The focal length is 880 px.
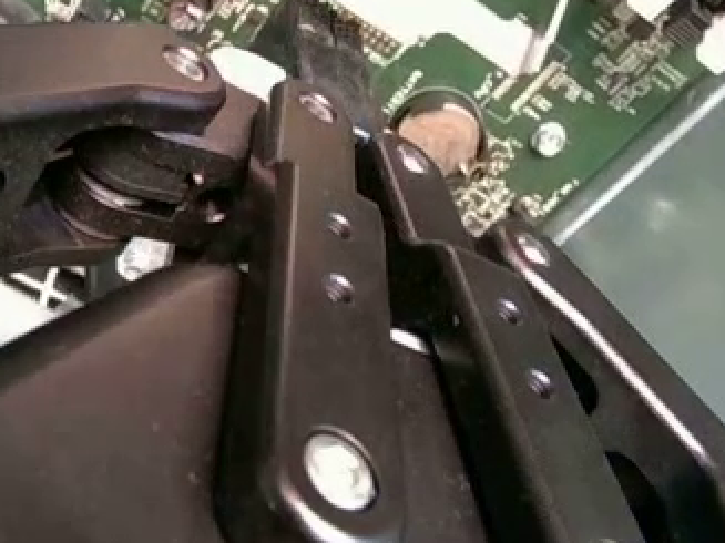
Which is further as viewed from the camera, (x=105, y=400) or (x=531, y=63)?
(x=531, y=63)

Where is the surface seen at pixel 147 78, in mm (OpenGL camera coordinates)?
(-26, 24, -105)

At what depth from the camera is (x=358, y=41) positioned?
159 mm

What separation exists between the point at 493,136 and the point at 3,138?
0.147 meters

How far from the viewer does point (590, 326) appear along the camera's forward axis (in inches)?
4.72

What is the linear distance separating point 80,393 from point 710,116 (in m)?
0.175

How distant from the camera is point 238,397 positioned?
0.075 m

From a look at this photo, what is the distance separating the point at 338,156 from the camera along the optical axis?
0.369 feet

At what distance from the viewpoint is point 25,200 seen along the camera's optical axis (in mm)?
100

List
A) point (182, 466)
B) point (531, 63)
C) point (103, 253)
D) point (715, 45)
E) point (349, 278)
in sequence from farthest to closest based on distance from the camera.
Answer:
point (715, 45), point (531, 63), point (103, 253), point (349, 278), point (182, 466)

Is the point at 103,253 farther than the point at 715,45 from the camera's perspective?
No

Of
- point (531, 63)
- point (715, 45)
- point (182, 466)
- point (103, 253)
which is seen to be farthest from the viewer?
point (715, 45)

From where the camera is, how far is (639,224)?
21.7cm

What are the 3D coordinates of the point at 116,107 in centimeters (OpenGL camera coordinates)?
(-2.9, 1.9, -10.0)

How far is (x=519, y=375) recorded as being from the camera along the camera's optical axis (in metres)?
0.093

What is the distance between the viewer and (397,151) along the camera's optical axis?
0.132 metres

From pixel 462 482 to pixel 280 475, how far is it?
27 mm

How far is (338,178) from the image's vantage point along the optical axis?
0.352ft

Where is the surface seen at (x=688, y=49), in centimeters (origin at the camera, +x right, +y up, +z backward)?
(7.3, 5.0, -20.6)

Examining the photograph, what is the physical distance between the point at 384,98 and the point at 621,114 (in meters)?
0.057

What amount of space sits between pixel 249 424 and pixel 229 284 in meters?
0.023

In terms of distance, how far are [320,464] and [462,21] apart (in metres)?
0.095
